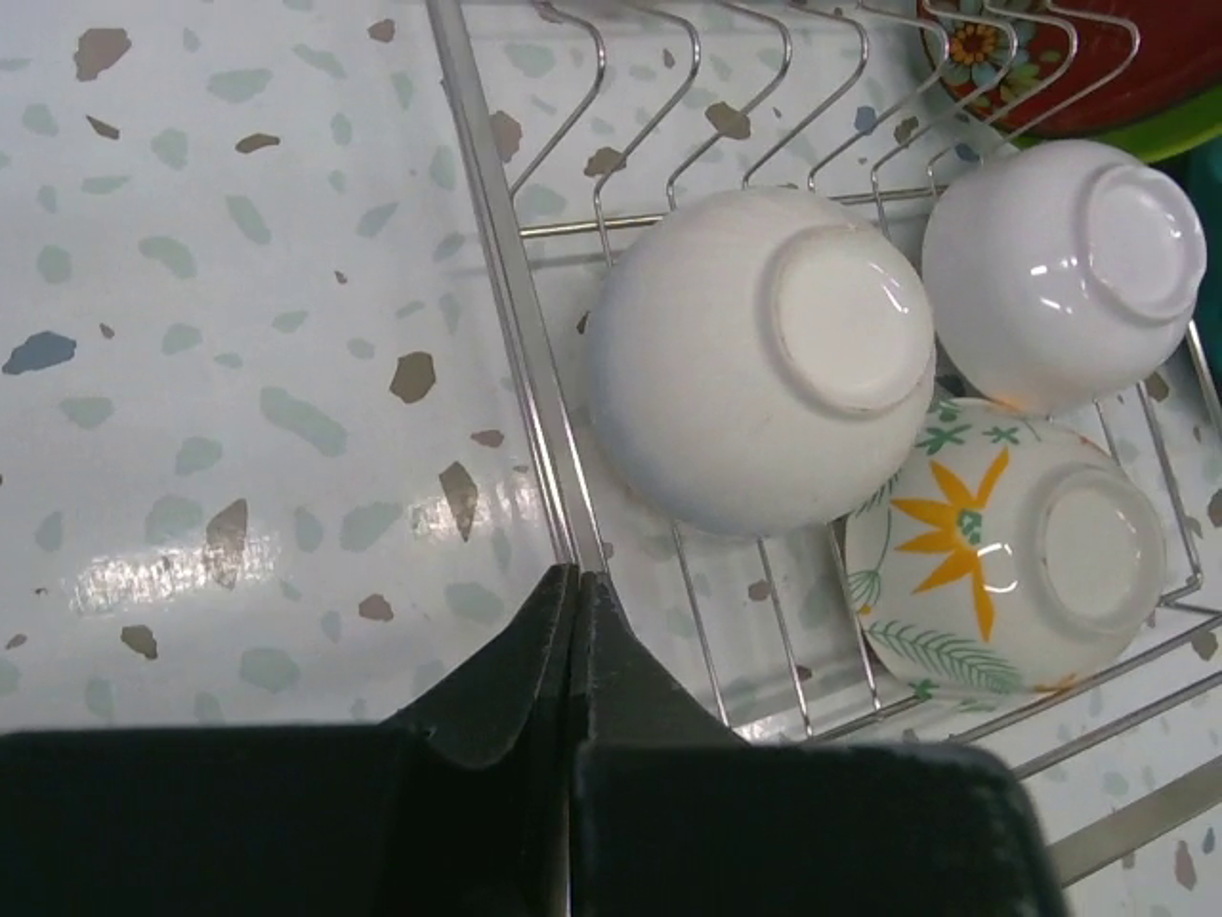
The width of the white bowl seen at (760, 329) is 3.9 in.
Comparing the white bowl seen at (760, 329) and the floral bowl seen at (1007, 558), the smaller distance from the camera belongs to the white bowl.
